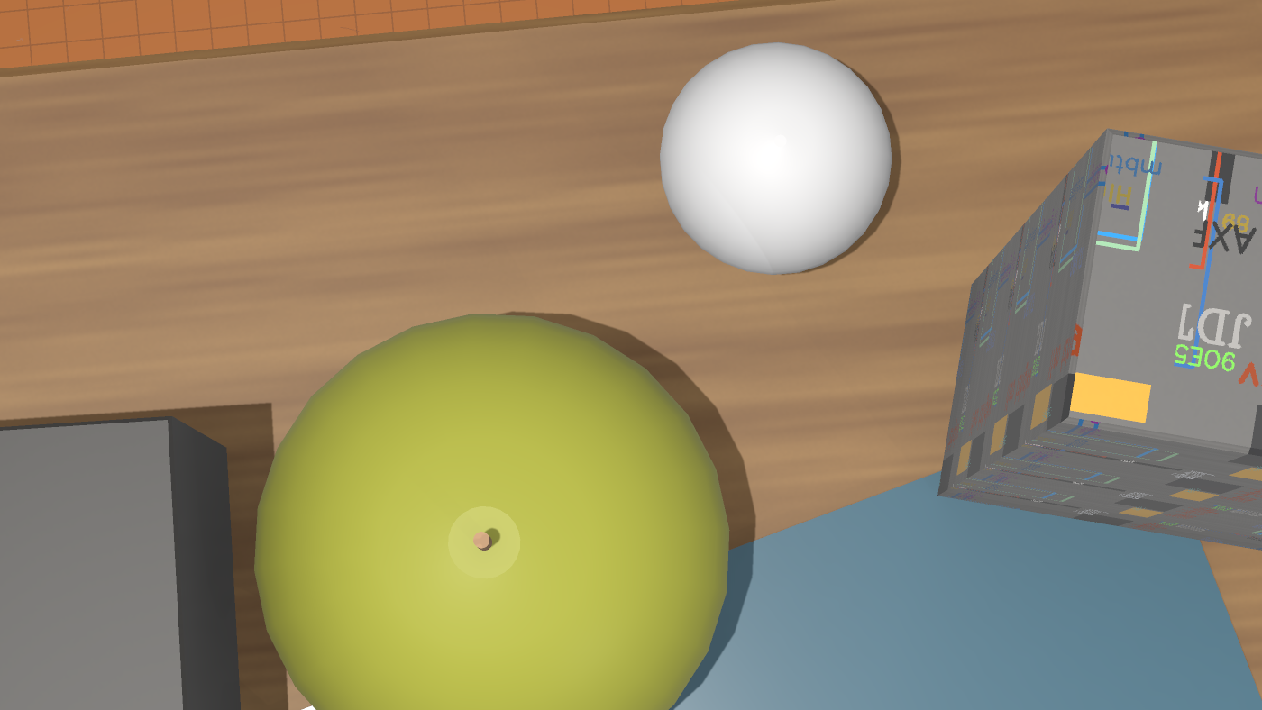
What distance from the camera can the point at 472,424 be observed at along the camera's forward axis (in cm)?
55.3

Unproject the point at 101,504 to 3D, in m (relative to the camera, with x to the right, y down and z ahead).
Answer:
(-0.082, 0.023, 0.545)

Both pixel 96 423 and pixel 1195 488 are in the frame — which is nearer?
pixel 1195 488

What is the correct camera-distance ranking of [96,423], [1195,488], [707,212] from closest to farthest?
[1195,488] < [96,423] < [707,212]

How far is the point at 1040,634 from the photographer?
619mm

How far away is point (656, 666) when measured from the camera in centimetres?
56.2

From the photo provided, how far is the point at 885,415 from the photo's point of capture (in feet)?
2.047

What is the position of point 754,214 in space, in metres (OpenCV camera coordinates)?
(0.021, -0.023, 0.592)

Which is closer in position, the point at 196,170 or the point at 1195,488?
the point at 1195,488

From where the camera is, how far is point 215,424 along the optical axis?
0.624 m

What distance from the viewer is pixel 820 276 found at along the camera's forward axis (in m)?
0.626

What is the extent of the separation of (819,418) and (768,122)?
0.062m

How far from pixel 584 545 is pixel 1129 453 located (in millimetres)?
109

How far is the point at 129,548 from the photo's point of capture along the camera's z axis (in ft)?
1.785

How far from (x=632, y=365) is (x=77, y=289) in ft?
0.361

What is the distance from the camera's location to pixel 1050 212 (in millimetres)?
502

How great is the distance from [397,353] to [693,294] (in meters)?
0.076
